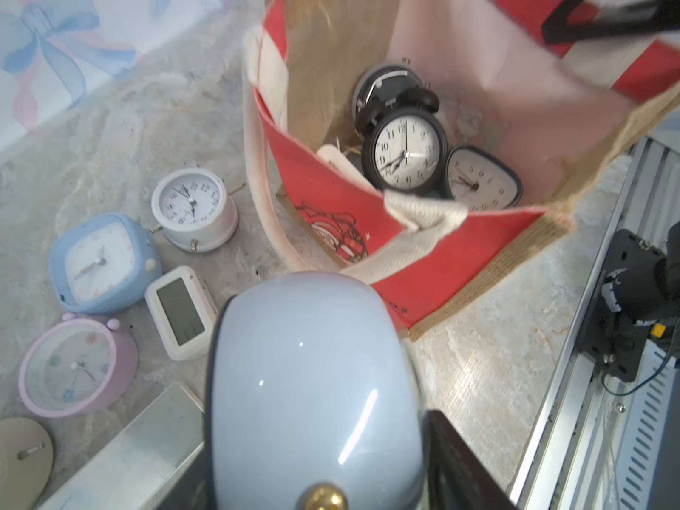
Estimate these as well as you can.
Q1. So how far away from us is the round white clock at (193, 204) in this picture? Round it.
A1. 33 cm.

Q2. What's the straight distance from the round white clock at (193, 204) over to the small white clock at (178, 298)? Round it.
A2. 10 cm.

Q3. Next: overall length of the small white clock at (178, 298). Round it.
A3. 9 cm.

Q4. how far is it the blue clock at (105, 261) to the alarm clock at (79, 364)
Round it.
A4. 10 cm.

